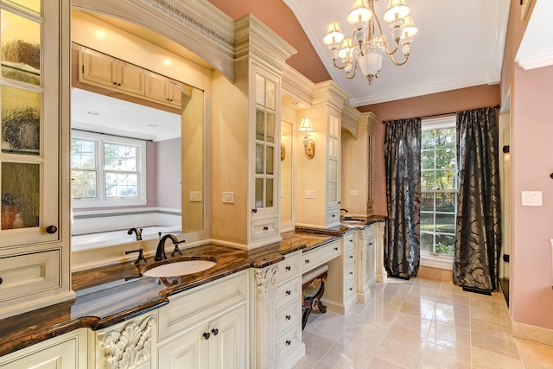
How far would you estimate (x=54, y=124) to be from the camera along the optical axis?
3.46ft

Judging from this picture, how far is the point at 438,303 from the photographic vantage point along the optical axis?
10.2 ft

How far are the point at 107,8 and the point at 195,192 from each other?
4.07ft

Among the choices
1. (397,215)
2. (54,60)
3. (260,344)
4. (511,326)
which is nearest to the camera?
(54,60)

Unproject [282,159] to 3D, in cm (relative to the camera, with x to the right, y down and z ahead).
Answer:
(7, -29, 307)

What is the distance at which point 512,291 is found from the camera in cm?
243

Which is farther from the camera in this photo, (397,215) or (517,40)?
(397,215)

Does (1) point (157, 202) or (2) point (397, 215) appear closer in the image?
(1) point (157, 202)

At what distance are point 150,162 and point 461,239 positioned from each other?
3.98 meters

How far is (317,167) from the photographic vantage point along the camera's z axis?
309 centimetres

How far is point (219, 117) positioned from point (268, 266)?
123 centimetres

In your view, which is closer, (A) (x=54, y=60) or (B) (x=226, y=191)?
(A) (x=54, y=60)

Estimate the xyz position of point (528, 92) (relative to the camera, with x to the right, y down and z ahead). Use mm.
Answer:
(2235, -813, 2322)

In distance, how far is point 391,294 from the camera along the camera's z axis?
11.1 ft

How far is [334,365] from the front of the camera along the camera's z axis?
2027 mm

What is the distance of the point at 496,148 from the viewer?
3.42m

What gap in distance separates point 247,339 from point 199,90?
1.83m

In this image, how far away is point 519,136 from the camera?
2.36 m

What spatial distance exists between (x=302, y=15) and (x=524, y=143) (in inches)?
108

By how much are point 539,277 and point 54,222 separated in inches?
138

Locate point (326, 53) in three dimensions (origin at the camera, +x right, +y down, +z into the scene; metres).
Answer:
(0.70, -1.85, 3.69)

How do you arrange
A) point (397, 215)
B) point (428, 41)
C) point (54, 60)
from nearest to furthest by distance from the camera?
point (54, 60) < point (428, 41) < point (397, 215)

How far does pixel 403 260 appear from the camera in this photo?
3971 mm
